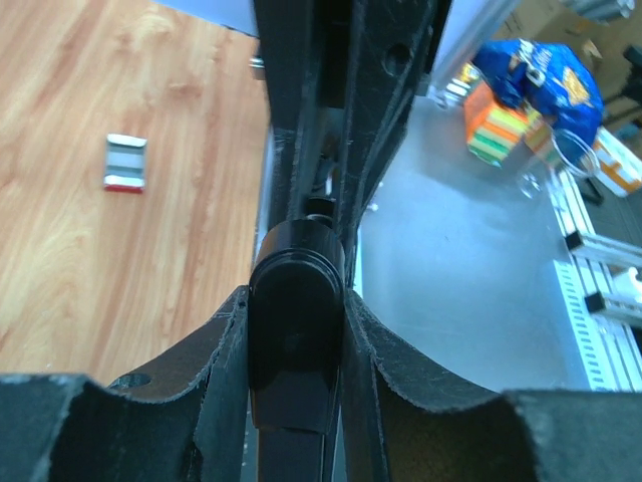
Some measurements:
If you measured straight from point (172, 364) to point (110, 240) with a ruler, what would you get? 380 mm
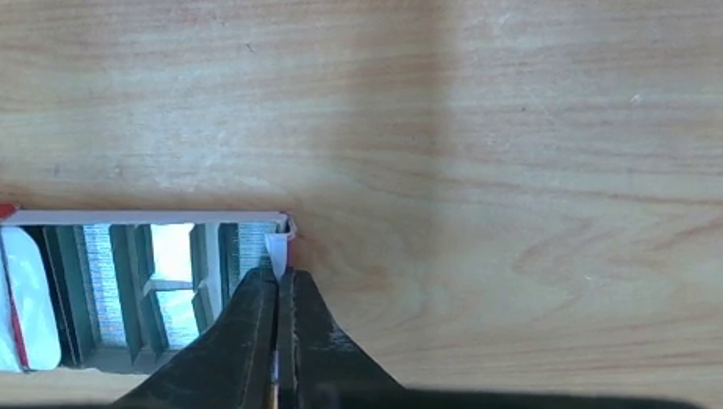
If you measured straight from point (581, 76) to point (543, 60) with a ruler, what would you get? 8 mm
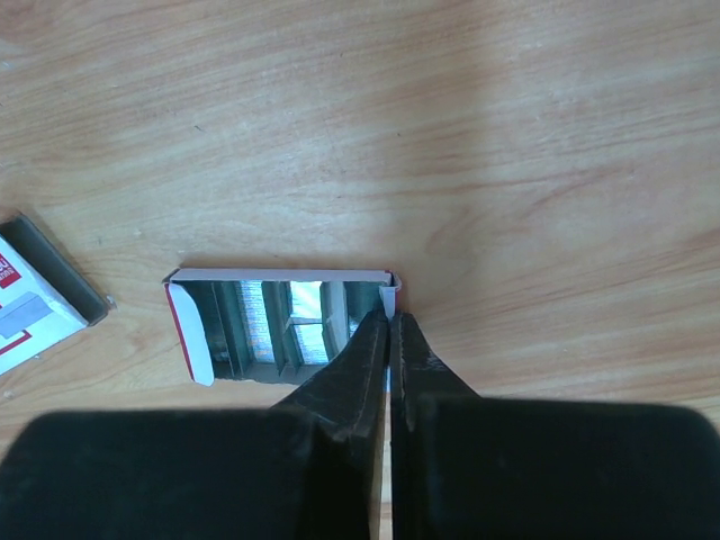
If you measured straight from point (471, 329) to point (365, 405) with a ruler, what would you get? 78 mm
